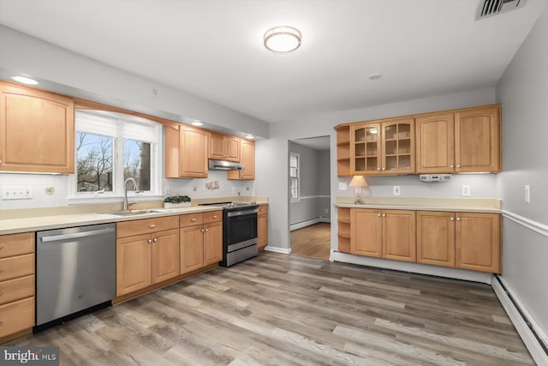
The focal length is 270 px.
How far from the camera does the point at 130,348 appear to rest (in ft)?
6.73

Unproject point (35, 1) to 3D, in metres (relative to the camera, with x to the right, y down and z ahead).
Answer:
(-1.62, -1.24, 1.82)

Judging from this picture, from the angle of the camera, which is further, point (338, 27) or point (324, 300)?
point (324, 300)

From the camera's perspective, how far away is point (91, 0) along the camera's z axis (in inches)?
71.3

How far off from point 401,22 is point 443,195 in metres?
2.59

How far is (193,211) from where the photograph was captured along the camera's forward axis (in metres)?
3.55

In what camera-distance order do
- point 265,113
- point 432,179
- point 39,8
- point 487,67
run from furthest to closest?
point 265,113
point 432,179
point 487,67
point 39,8

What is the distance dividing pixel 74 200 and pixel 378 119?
4038mm

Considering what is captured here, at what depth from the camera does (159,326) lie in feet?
7.79

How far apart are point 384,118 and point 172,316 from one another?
12.0 ft

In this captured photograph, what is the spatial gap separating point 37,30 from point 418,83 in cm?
384

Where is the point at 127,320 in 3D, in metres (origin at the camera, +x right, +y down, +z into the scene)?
(-1.36, 1.27, 2.48)

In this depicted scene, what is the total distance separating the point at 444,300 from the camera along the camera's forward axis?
2.89 meters

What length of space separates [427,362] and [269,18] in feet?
8.99

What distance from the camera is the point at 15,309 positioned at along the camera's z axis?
2080 millimetres

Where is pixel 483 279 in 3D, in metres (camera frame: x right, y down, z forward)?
(2.63, 1.22, 3.36)

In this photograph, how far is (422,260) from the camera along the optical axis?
3580 mm

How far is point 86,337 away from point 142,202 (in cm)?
173

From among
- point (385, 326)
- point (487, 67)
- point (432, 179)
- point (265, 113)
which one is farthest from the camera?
point (265, 113)

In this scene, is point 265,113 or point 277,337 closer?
point 277,337

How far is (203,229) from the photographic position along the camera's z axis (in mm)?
3740

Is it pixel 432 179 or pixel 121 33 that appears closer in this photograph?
pixel 121 33

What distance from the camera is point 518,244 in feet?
8.38
